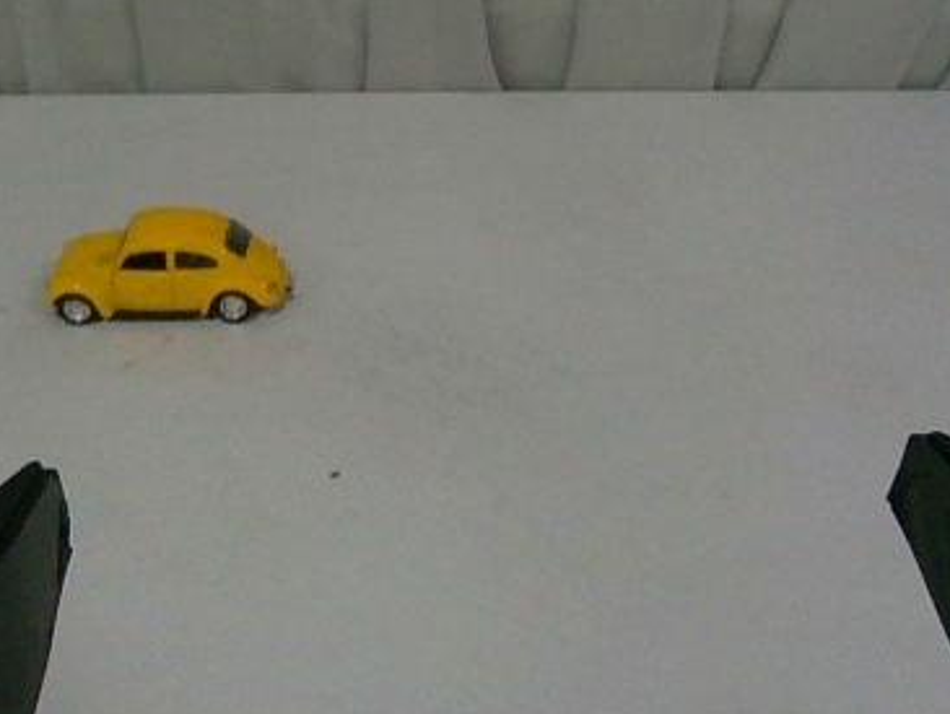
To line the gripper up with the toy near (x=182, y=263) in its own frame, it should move 9cm left and 18cm down.
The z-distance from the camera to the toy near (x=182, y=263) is 48cm.
